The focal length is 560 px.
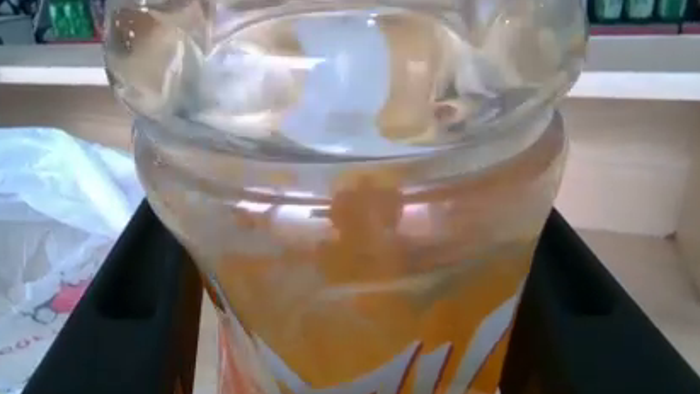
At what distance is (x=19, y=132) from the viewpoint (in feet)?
1.461

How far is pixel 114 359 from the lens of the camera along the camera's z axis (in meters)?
0.073

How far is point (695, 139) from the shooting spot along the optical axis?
0.467 m

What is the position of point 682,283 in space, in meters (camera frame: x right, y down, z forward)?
(0.257, 0.067, 0.466)

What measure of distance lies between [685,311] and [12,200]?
53.7cm

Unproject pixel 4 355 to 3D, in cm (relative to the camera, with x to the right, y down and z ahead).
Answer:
(-26.6, 12.2, 40.7)

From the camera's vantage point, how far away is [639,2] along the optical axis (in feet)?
5.140

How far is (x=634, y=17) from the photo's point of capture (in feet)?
5.234

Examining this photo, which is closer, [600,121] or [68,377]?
[68,377]

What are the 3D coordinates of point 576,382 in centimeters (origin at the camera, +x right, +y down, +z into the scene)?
(2.8, 2.3, 7.4)

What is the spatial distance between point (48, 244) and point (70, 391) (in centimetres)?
48.4

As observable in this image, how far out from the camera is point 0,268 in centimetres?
47.7

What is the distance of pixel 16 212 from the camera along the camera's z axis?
0.456 m

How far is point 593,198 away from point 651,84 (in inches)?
6.55

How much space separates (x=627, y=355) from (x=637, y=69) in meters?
0.371

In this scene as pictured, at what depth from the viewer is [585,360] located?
7.7 centimetres

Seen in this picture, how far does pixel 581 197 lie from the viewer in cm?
53.7

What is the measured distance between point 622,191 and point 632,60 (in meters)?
0.145

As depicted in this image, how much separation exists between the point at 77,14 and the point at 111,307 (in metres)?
2.134
